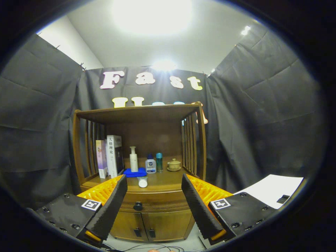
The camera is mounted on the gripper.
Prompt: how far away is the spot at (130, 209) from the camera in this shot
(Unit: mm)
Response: I'd estimate 344 mm.

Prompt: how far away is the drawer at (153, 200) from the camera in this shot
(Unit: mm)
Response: I'd estimate 363 mm.

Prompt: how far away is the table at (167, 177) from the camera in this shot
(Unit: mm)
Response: I'd estimate 566 mm.

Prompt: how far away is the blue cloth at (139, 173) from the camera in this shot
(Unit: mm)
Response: I'd estimate 571 mm.

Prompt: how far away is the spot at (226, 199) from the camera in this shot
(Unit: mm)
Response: I'd estimate 67 mm.

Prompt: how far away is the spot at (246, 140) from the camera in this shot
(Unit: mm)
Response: I'd estimate 906 mm.

